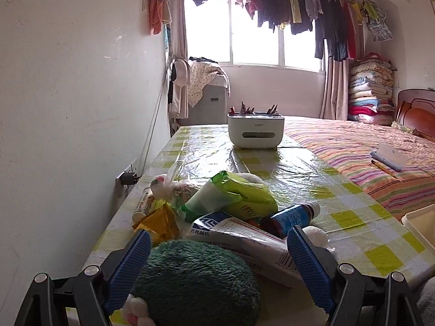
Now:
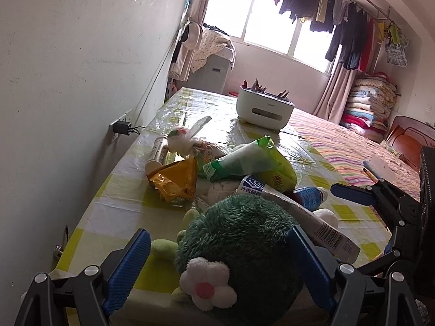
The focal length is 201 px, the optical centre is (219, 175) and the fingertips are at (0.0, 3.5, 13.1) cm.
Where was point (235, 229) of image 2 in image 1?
[151, 272]
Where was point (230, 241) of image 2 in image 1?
[147, 281]
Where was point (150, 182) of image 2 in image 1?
[135, 232]
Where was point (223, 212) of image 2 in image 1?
[148, 258]
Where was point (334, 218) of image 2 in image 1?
[320, 235]
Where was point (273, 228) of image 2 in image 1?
[188, 270]
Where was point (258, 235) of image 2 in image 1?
[172, 276]
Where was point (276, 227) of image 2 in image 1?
[193, 268]
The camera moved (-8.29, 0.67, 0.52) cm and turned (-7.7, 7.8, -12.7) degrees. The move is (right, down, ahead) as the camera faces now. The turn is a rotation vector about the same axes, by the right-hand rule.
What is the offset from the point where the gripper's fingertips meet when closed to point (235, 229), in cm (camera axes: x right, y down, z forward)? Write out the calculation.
In image 1: (151, 272)
Lens distortion: too large to triangulate
Depth by eye ≈ 11.5 cm
Right of the camera = (x - centre x) * depth / focal length = (235 - 219) * 11.5 / 201 = 0.9 cm
Down from the camera = (y - centre y) * depth / focal length = (229 - 175) * 11.5 / 201 = 3.1 cm
From the fingertips = (right, down, depth) - fingertips = (0.9, 3.1, 11.5) - (0.0, 3.5, 13.1) = (0.9, -0.4, -1.6) cm
If I closed now, would that point be between the fingertips? yes
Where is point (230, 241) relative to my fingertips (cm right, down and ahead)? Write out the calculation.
In image 1: (147, 281)
Lens distortion: too large to triangulate
Depth by eye ≈ 11.2 cm
Right of the camera = (x - centre x) * depth / focal length = (230 - 219) * 11.2 / 201 = 0.6 cm
Down from the camera = (y - centre y) * depth / focal length = (241 - 175) * 11.2 / 201 = 3.7 cm
From the fingertips = (right, down, depth) - fingertips = (0.6, 3.7, 11.2) - (0.0, 3.5, 13.1) = (0.6, 0.2, -1.9) cm
If I closed now, would that point be between the fingertips? yes
